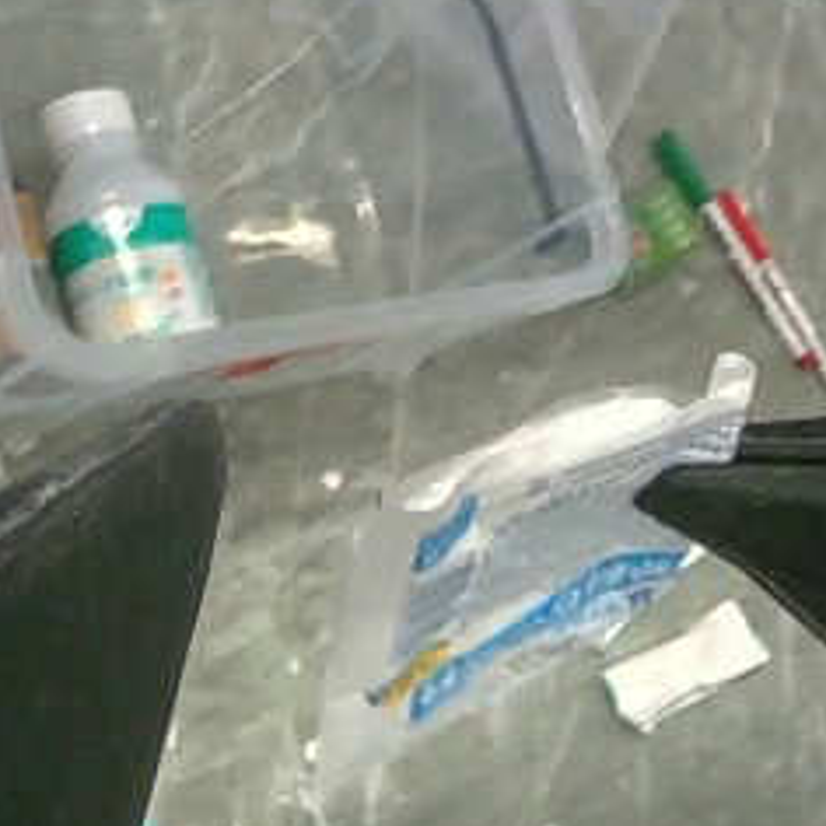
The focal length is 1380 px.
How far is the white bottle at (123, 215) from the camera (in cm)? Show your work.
True size ≈ 4.1 cm
Endpoints: (51, 238), (178, 199)
Apparent size = √((178 - 51)² + (238 - 199)²) = 133 px
Distance from the camera = focal length · true size / apparent size = 1380 · 4.1 / 133 = 42.5 cm
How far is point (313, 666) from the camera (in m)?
0.47
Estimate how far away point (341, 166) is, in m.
0.55
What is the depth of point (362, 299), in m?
0.54
